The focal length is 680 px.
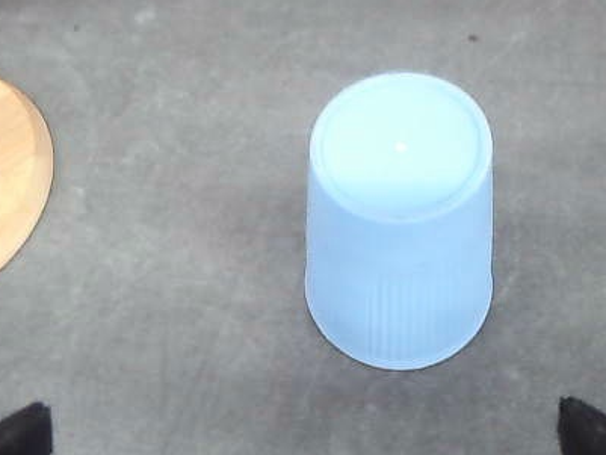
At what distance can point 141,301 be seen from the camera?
1.047ft

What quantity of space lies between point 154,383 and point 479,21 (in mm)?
254

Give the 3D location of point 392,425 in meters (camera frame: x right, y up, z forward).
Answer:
(0.037, -0.082, 0.280)

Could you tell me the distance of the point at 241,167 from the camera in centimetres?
34.9

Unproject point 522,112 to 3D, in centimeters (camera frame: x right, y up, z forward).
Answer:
(11.0, 5.7, 34.6)

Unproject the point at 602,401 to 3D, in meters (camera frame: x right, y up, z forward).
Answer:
(0.122, -0.071, 0.276)

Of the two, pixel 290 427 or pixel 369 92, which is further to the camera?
pixel 290 427

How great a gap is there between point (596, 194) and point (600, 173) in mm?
12

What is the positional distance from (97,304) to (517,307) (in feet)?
0.630

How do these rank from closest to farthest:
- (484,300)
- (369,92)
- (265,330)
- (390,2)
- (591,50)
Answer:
(369,92) < (484,300) < (265,330) < (591,50) < (390,2)

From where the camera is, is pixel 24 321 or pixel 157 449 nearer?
pixel 157 449

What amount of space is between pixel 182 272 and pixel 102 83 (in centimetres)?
12.9

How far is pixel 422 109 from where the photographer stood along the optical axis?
0.219 metres

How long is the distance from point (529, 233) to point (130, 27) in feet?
0.823

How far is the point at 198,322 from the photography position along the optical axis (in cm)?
31.1

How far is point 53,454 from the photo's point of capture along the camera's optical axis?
108 mm

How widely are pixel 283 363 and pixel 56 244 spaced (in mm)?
131

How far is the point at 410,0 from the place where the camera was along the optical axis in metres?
0.389

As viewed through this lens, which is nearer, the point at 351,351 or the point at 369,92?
the point at 369,92

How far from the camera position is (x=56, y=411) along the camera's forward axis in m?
0.298

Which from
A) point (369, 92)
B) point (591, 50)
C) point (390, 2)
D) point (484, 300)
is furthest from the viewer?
point (390, 2)

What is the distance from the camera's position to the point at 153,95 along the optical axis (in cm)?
37.6

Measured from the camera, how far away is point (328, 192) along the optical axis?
211mm
